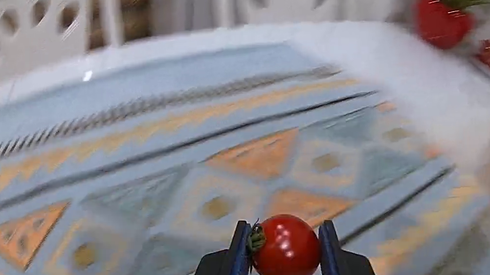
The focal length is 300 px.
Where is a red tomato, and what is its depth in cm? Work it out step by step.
Position in the image: (289, 253)
Edge pixels: (253, 255), (319, 243)
Span in the image = √((319 - 253)² + (255 - 243)²) = 67 px
Physical span ≈ 2.5 cm
Depth = focal length × physical span / span in the image = 300 × 2.5 / 67 = 11.2 cm
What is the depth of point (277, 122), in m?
0.28
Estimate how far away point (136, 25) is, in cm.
140.1
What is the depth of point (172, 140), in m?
0.24
